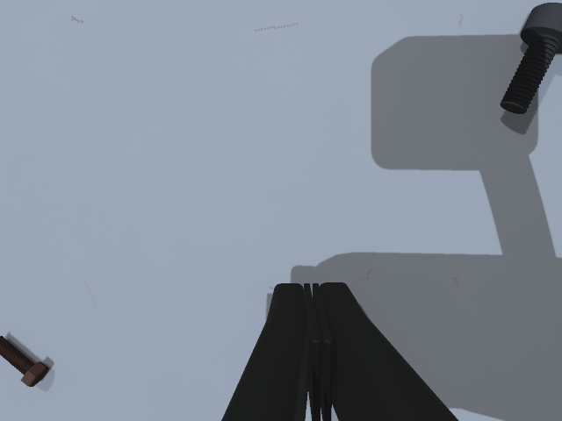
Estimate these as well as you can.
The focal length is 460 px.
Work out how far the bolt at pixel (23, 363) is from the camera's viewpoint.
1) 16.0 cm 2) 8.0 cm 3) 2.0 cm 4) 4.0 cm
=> 1)
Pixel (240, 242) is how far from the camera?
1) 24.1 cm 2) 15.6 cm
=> 2)
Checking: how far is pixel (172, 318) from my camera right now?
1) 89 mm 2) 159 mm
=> 2)
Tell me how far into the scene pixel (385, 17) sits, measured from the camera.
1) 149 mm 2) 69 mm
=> 1)
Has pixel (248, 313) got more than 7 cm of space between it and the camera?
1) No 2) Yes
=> 2)
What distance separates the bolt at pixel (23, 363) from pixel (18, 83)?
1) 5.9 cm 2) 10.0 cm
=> 2)
